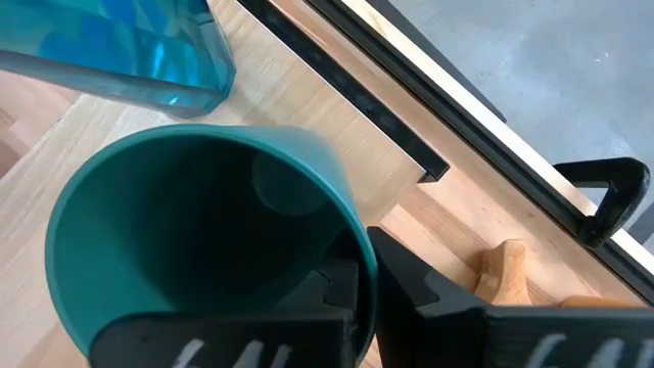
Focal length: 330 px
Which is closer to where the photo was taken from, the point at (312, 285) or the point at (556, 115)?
The point at (312, 285) and the point at (556, 115) differ in depth, and the closer of them is the point at (312, 285).
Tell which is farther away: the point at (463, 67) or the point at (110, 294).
Seen from the camera, of the point at (463, 67) and the point at (110, 294) the further one is the point at (463, 67).
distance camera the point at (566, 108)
Measured from the camera, the point at (566, 108) is 123.4 centimetres away.
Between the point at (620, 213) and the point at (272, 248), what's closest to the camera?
In the depth comparison of the point at (620, 213) and the point at (272, 248), the closer one is the point at (272, 248).
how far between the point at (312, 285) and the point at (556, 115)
From the point at (312, 285) to the point at (556, 115) it is 146.8 centimetres.
